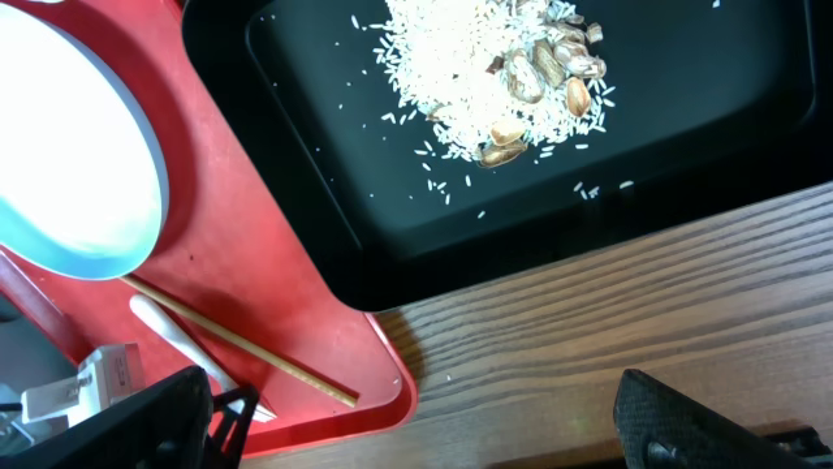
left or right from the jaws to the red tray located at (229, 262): Left.
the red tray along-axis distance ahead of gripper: 19.7cm.
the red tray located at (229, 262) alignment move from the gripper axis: Left: 13.4cm, down: 7.5cm.
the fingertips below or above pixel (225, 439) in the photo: Above.
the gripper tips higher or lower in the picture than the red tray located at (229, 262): Lower.
